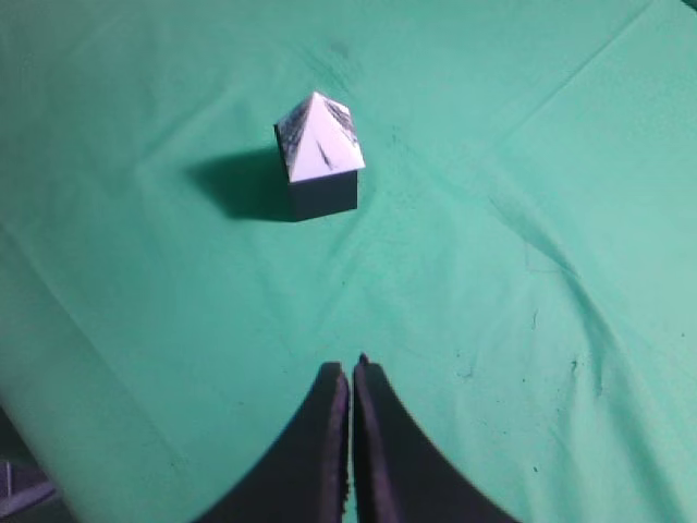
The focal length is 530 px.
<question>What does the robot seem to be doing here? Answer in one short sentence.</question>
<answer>It seems to be approaching a small pyramid-topped object on a green cloth, perhaps to pick it up.</answer>
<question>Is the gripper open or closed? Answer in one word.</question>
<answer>Closed</answer>
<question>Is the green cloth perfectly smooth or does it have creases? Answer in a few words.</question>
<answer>Spread out, with some creases</answer>
<question>What's the as-the-crow-flies distance from the pyramid at (318, 137) to the spot at (323, 196) (inches)?</question>
<answer>2.1in</answer>
<question>I'd like the distance from the camera to the spot at (323, 196). (in inches)</question>
<answer>17.2in</answer>
<question>distance point (569, 417) and point (139, 462)
(in inches)</question>
<answer>12.4in</answer>
<question>distance from point (269, 424) to point (459, 481) (inches)?</question>
<answer>13.5in</answer>
